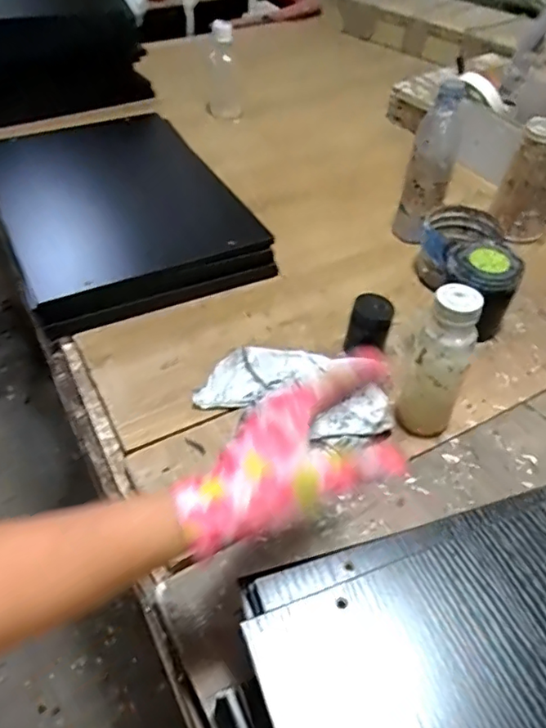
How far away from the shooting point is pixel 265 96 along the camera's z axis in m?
1.073

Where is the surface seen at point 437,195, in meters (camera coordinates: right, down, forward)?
(0.226, -0.230, 0.761)

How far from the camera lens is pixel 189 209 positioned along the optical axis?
4.332ft

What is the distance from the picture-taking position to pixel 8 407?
5.123 feet

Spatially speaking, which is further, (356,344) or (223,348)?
(223,348)

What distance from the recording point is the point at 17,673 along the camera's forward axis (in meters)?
1.132

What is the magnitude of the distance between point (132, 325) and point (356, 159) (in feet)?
1.813

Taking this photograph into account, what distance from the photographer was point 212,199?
123.0 centimetres

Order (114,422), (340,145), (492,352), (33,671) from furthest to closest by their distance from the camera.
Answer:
1. (33,671)
2. (340,145)
3. (492,352)
4. (114,422)

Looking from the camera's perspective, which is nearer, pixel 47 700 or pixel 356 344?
pixel 356 344

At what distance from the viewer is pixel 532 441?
1.931 feet

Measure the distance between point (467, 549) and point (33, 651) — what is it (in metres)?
1.116

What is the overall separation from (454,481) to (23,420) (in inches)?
52.27

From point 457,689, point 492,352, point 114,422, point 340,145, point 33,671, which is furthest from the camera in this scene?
point 33,671

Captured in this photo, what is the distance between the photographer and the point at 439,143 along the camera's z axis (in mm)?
710

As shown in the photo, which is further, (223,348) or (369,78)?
(369,78)

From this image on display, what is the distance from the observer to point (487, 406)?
0.614 metres

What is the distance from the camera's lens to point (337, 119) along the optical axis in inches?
41.35

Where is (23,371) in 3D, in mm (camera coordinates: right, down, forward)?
(-764, 24, 1700)

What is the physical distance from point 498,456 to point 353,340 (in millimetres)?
191

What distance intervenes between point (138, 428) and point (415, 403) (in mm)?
288

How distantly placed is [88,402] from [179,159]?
0.699 m

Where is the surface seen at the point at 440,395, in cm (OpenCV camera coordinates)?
(16.3, 3.1, 54.3)
